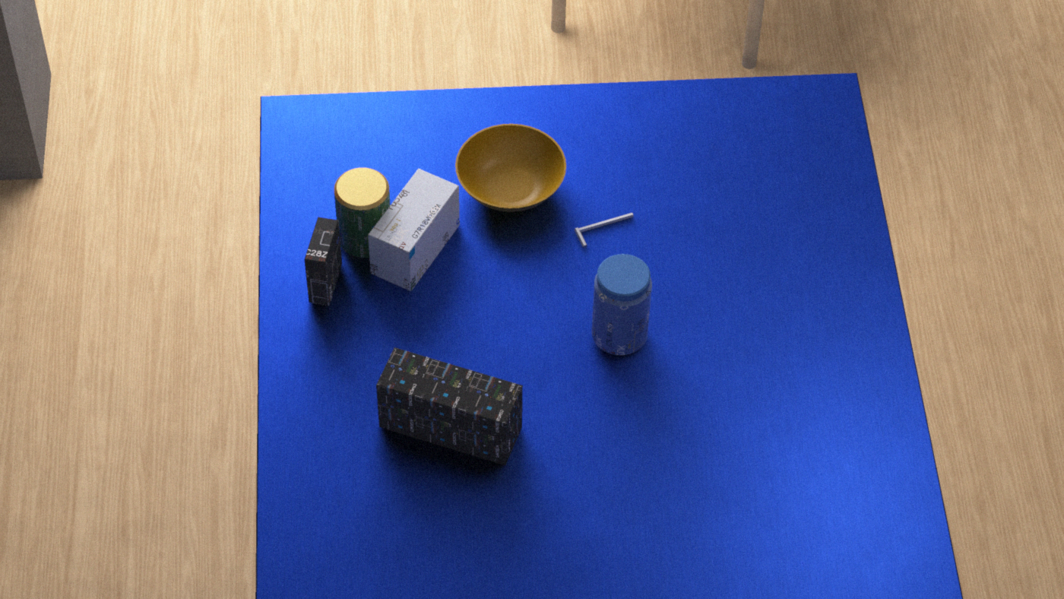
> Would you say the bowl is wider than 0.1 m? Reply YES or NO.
YES
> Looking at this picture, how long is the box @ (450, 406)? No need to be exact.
0.2 m
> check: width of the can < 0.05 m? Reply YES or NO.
NO
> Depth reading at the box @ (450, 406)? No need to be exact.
2.9 m
